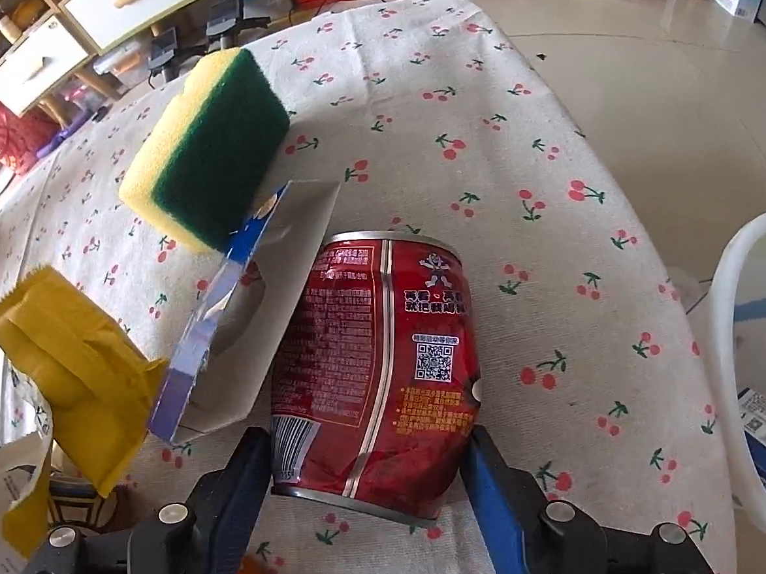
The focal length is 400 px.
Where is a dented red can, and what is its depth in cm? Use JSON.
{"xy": [384, 370], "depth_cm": 10.6}
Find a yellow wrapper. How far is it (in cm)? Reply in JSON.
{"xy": [71, 370], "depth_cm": 11.7}
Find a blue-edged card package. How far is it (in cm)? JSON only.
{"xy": [247, 318], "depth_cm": 10.9}
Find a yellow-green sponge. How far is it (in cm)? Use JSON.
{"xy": [208, 161], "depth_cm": 15.0}
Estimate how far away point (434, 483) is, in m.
0.101
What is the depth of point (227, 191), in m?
0.168
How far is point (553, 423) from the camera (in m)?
0.130
